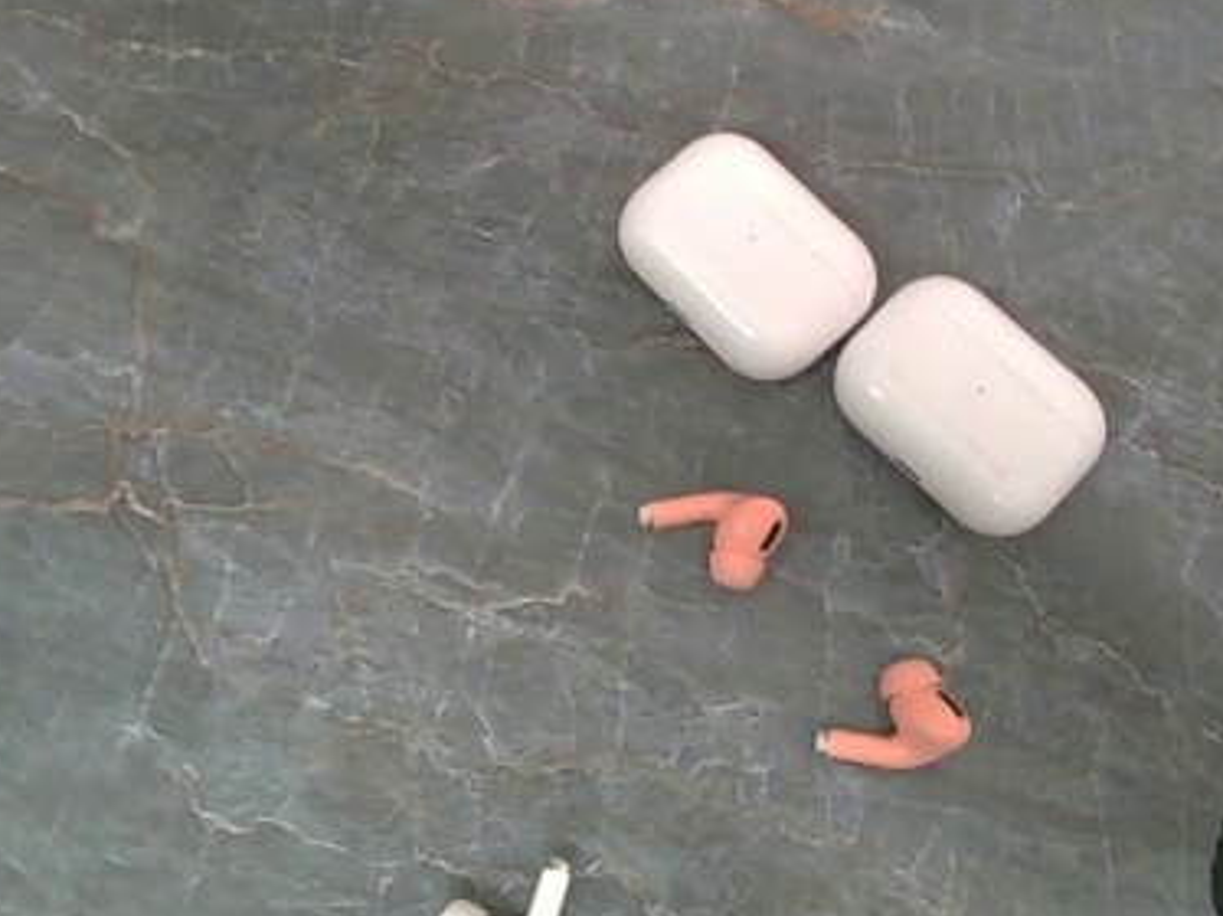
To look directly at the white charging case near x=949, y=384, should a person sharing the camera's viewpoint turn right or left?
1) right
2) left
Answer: 1) right
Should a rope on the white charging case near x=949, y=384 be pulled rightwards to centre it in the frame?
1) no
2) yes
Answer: 1) no
